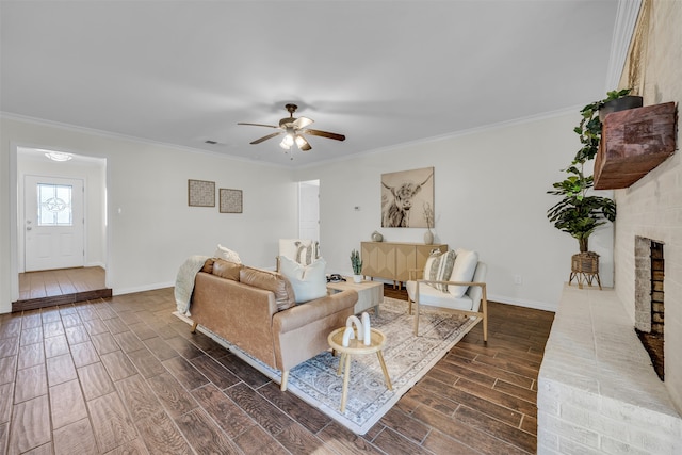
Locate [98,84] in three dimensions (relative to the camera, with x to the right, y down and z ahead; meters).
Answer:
(-2.47, -1.46, 2.90)

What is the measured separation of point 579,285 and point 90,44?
200 inches

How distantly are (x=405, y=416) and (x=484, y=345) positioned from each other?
1.38 meters

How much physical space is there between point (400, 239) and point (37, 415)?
465cm

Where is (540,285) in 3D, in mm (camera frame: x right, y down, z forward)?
(2665, 768, 3801)

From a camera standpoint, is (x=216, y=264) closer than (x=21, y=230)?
Yes

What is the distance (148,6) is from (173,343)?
2.79m

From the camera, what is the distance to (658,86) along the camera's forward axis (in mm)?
1360

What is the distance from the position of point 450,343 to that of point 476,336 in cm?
40

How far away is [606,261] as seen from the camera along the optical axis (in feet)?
11.1

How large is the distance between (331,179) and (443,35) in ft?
14.2

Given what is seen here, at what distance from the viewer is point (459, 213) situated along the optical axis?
4.50 meters

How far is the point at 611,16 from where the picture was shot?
6.48 ft

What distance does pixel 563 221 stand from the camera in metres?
3.31

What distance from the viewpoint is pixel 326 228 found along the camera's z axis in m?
6.47

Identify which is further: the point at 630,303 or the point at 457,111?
the point at 457,111

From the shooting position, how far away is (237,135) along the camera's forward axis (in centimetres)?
463

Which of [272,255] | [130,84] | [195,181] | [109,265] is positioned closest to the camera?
[130,84]

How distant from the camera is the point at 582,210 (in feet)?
10.2

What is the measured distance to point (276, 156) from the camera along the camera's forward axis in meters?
6.04

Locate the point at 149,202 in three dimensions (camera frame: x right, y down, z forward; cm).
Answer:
(-333, -43, 496)

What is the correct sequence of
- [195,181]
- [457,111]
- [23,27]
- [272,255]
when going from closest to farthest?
[23,27] < [457,111] < [195,181] < [272,255]

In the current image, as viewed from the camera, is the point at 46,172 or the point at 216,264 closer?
the point at 216,264
